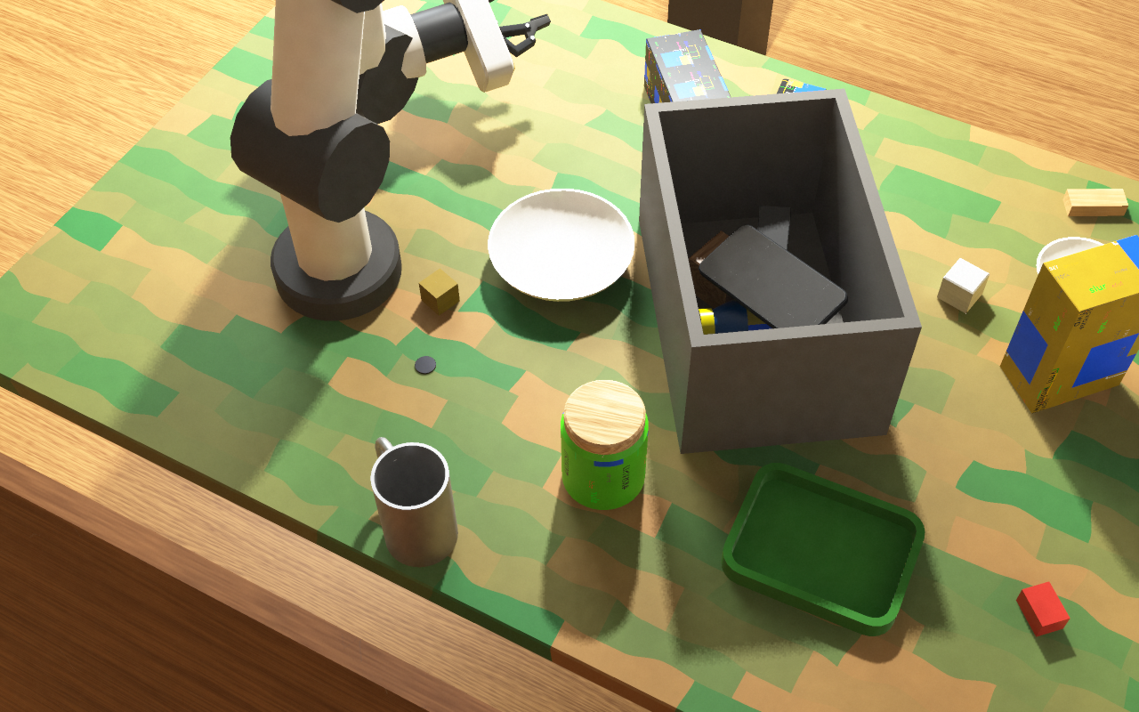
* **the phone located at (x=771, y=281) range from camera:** 1.31m
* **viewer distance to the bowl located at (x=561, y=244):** 1.45m
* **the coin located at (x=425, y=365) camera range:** 1.36m
